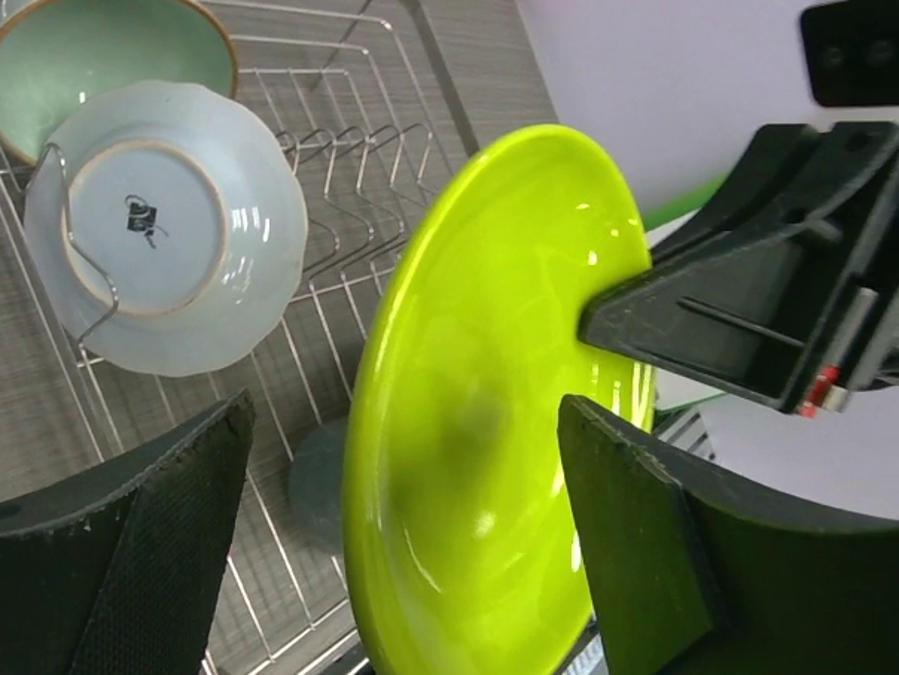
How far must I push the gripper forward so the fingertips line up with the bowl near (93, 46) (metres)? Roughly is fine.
About 0.20 m, forward only.

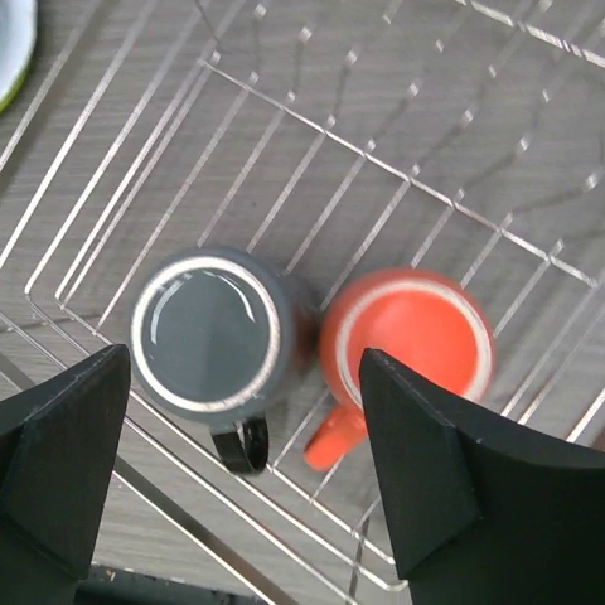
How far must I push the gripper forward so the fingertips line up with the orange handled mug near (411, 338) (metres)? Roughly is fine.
About 0.03 m, forward only.

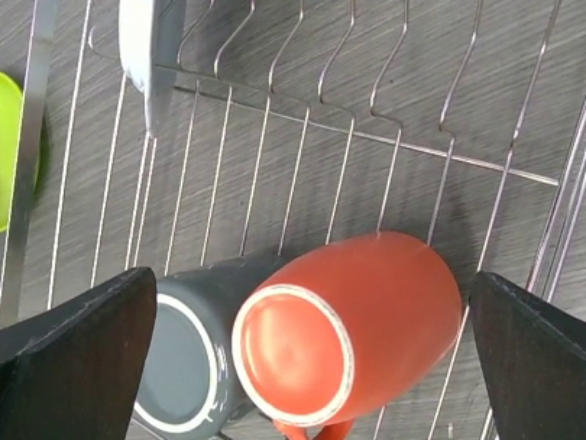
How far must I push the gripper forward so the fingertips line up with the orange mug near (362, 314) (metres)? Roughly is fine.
About 0.03 m, forward only.

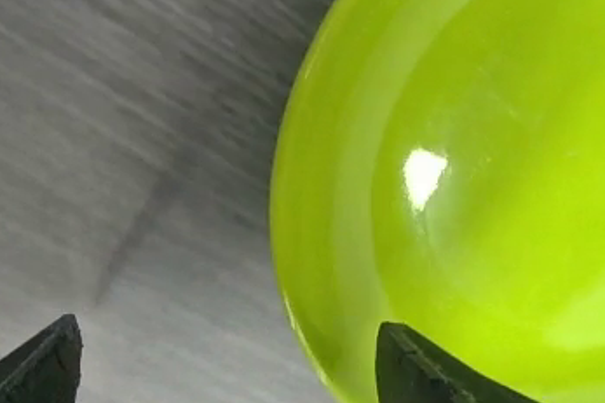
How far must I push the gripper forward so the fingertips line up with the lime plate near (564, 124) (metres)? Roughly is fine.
About 0.03 m, forward only.

